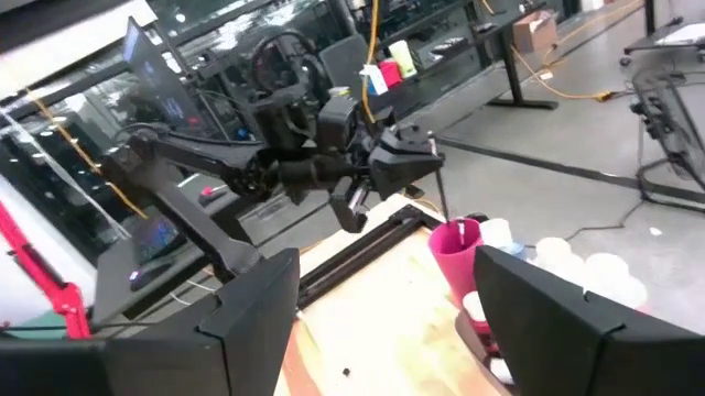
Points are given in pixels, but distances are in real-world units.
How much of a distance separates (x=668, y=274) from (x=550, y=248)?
4.538 feet

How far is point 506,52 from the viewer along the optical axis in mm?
2947

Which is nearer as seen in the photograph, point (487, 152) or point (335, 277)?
point (335, 277)

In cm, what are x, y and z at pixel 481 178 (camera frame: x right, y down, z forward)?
(83.5, -13.1, 243.6)

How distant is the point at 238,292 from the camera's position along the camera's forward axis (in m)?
0.074

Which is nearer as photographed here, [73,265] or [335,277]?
[335,277]

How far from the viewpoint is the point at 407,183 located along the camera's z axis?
15.92 inches

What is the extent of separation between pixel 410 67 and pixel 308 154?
2.093 m

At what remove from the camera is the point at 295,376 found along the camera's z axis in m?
0.567

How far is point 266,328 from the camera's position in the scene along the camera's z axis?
3.01 inches

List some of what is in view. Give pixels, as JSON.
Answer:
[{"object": "thin dark paintbrush", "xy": [443, 200]}]

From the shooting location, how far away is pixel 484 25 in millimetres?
2628

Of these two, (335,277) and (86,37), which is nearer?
(335,277)

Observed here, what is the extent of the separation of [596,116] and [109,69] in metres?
3.857

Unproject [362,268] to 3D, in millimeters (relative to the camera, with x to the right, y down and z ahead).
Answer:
(7, 146, 734)

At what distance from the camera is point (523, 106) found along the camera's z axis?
3.077 metres

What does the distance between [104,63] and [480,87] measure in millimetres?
3592

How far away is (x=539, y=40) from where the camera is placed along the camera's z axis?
3720 millimetres
